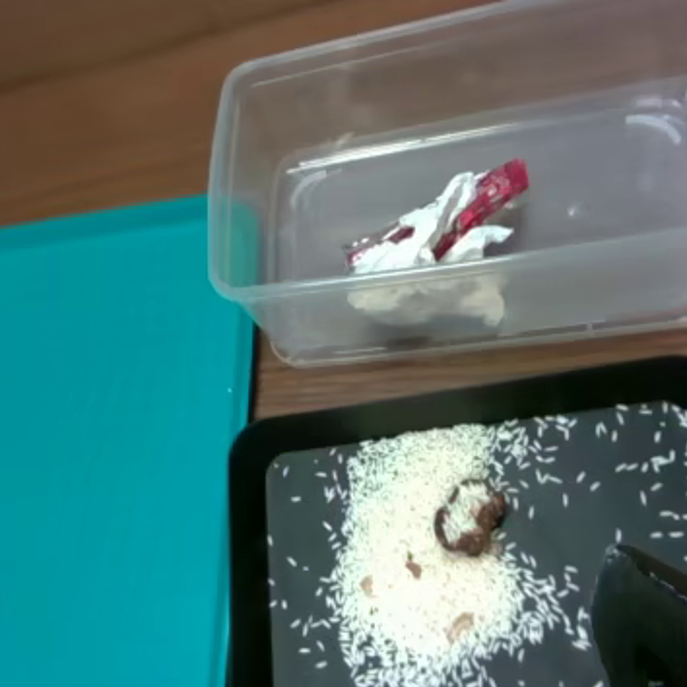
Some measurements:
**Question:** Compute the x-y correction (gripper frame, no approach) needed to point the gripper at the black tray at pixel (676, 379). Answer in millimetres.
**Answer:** right by 210 mm; down by 87 mm

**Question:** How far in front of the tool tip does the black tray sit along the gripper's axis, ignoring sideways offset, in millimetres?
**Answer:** 234 mm

